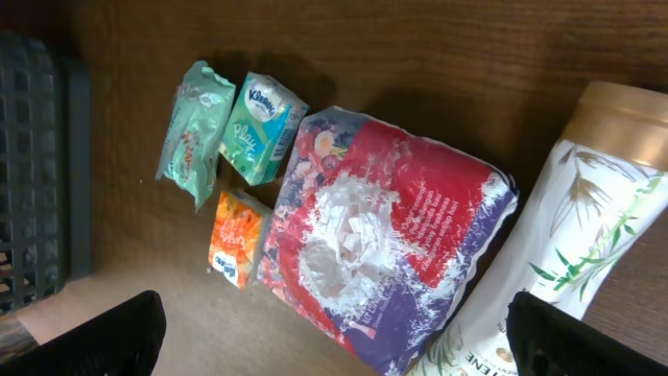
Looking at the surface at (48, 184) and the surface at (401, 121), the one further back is the surface at (48, 184).
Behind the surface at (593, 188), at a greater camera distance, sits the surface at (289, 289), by 3.5 inches.
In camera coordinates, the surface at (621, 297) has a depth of 6.9 inches.
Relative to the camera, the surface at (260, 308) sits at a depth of 12.6 inches.
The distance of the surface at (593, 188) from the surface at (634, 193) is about 0.5 inches.
